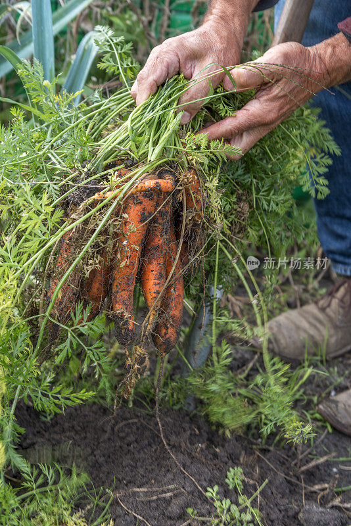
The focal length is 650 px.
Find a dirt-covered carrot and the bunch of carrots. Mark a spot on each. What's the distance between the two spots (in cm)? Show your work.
Dirt-covered carrot: pixel (130, 262), depth ~ 75.7 cm
Bunch of carrots: pixel (135, 258), depth ~ 76.1 cm
Difference in the image plane ~ 0.8 cm
Depth difference = 76.1 - 75.7 = 0.4 cm
Distance = sqrt(difference in the image plane**2 + depth difference**2) = sqrt(0.8**2 + 0.4**2) = 0.9 cm
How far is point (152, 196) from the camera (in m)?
0.734
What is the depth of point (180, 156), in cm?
76.4
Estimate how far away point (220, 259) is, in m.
0.858
